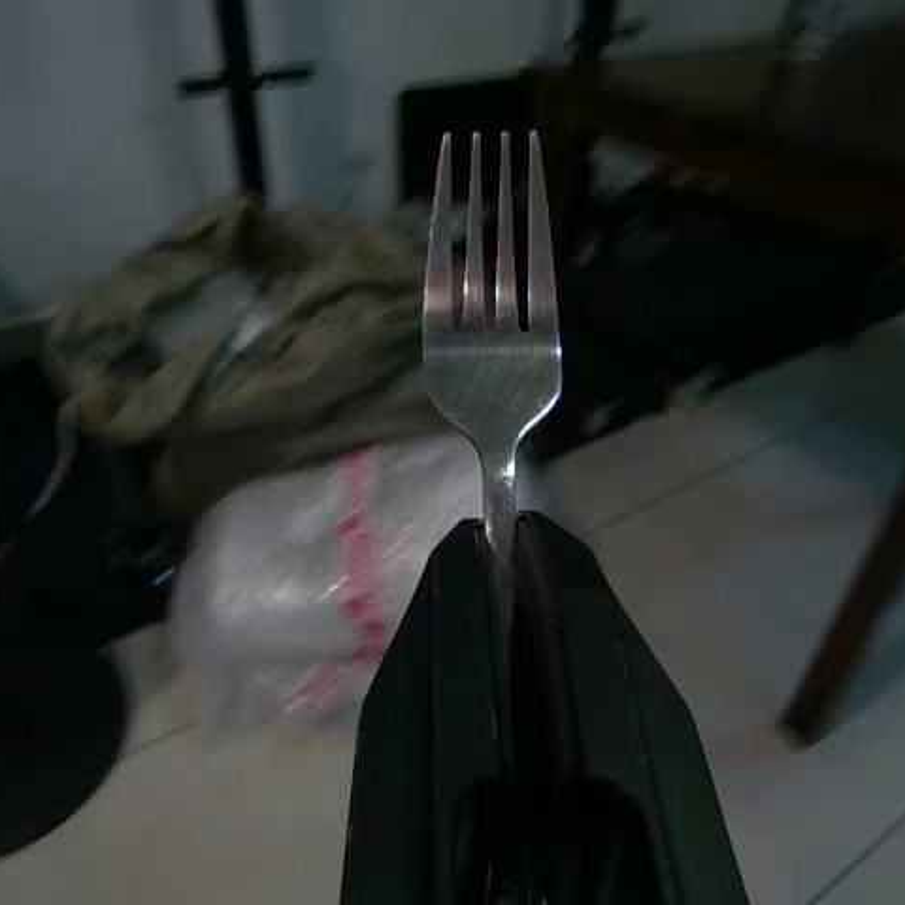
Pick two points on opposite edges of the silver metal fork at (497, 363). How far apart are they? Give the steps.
True size ~ 2.1 cm
Edge pixels: (423, 363), (559, 363)
Size in pixels = 559 - 423 = 136 px
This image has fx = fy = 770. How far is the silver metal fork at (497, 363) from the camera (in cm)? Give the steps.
Distance from the camera = focal length * true size / size in pixels = 770 * 2.1 / 136 = 11.9 cm
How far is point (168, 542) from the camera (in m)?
1.104
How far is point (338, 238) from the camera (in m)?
1.140
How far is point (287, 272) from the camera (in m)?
1.106
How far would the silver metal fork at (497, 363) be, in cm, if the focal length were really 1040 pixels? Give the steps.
Distance from the camera = focal length * true size / size in pixels = 1040 * 2.1 / 136 = 16.1 cm
